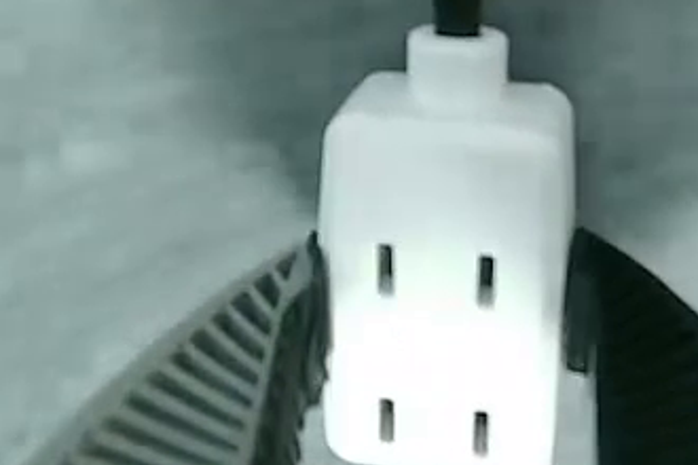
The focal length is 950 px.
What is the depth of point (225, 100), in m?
0.144
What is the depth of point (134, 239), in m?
0.154
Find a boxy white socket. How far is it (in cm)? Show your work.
Pixel: (443, 172)
Opposite edges: (320, 246), (567, 261)
Size in the image = √((567 − 320)² + (261 − 246)²) = 247 px
Physical size ≈ 3.1 cm
Distance from the camera = focal length × physical size / size in the image = 950 × 3.1 / 247 = 11.9 cm
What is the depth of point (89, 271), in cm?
15.7
